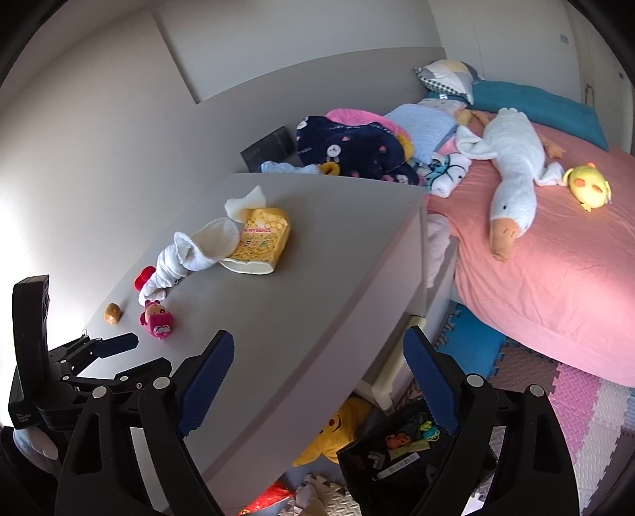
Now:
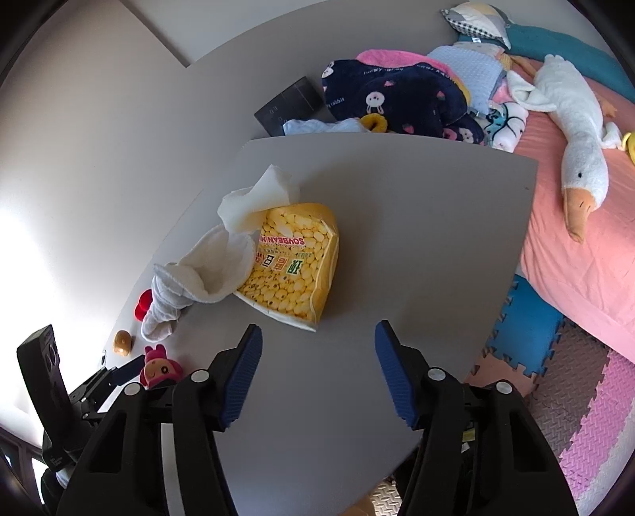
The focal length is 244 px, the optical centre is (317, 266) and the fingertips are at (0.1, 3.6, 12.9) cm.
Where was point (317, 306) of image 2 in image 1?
[275, 257]
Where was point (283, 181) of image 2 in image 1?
[264, 194]
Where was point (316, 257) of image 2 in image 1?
[276, 236]
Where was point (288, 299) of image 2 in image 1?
[259, 256]
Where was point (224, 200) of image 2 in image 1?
[228, 201]
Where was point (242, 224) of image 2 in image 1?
[238, 214]
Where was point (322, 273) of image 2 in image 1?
[279, 242]
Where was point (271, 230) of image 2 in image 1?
[252, 223]
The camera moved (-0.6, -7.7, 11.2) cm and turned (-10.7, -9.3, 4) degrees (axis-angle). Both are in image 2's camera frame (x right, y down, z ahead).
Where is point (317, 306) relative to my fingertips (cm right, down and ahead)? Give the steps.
Match in image 1: (275, 257)
Lens distortion: small
Without the rotation = (275, 257) rotated by (10.7, 9.3, -4) degrees = (312, 213)
Disparity in y = 213 - 306 = -93 px
Pixels from centre = 213 - 266 = -53 px
Depth = (focal length * move down - pixels from centre * move ahead) / disparity = (244 * (-7.7) - (-53) * 11.2) / (-93) = (-1878.8 - (-593.6)) / (-93) = -1285.2 / (-93) = 13.8 cm
Right of the camera = (x - centre x) * depth / focal length = (317 - 317) * 13.8 / 244 = 0.0 cm
Down from the camera = (y - centre y) * depth / focal length = (306 - 266) * 13.8 / 244 = 2.3 cm
Offset = (right, down, depth) - fingertips = (0.0, 2.3, 13.8) - (0.1, 3.6, 12.9) = (-0.1, -1.3, 0.9) cm
Between the fingers? maybe
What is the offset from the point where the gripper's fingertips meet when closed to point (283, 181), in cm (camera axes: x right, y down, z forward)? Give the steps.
Match in image 1: (264, 194)
Lens distortion: too large to triangulate
Depth by eye: about 14.3 cm
Right of the camera: about -2.1 cm
Down from the camera: about -5.3 cm
Offset = (right, down, depth) - fingertips = (-2.1, -5.3, 14.3) - (0.1, 3.6, 12.9) = (-2.2, -8.9, 1.4) cm
Between the fingers? no
